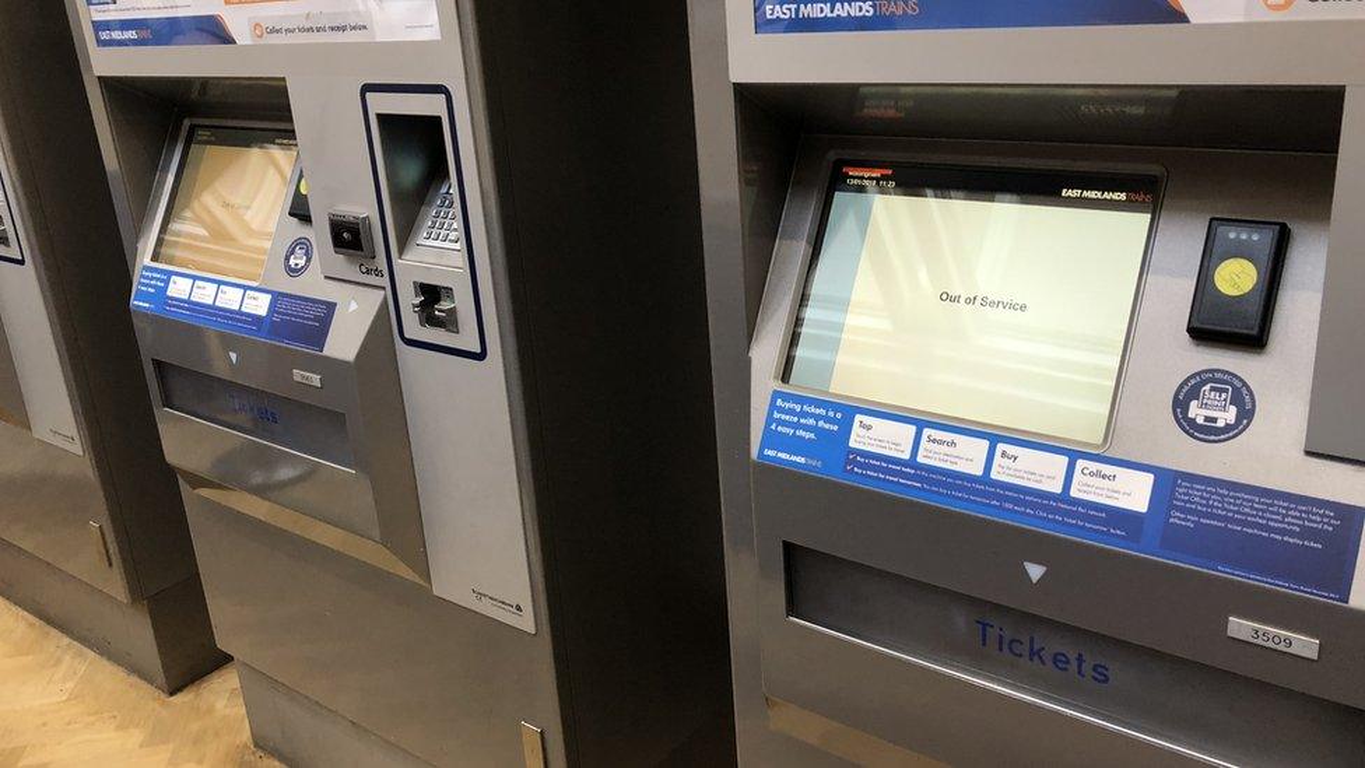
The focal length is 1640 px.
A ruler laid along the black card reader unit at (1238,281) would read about ten centimetres.
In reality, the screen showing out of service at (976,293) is thirty centimetres wide.
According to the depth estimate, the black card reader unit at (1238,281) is one hundred thirty-five centimetres from the camera.
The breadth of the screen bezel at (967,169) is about thirty-four centimetres.
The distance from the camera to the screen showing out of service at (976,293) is one hundred forty-eight centimetres.
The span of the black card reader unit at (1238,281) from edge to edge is seven centimetres.
